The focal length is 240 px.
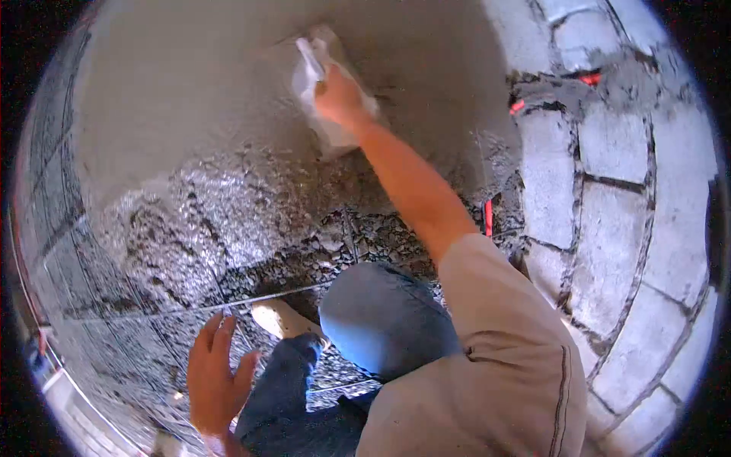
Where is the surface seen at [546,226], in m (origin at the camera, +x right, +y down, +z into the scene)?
(0.524, -0.023, 0.534)

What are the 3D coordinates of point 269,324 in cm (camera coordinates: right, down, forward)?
(-27.5, 25.7, 59.0)

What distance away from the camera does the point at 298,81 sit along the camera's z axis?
394mm

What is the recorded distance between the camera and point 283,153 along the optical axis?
44.6 centimetres

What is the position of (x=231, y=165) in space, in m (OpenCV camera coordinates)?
(-0.294, -0.149, 0.433)

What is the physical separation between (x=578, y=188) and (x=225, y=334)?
0.753 meters

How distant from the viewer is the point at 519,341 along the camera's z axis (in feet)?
0.462

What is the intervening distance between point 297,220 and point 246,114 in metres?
0.271

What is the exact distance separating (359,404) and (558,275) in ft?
2.091

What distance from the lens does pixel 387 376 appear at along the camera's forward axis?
30.7cm

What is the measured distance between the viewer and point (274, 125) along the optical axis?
1.376ft

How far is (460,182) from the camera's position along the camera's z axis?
587mm

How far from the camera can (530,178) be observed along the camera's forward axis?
1.791 feet

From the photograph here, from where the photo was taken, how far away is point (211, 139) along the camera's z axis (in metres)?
0.403

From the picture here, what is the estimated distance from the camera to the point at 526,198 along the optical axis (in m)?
0.591
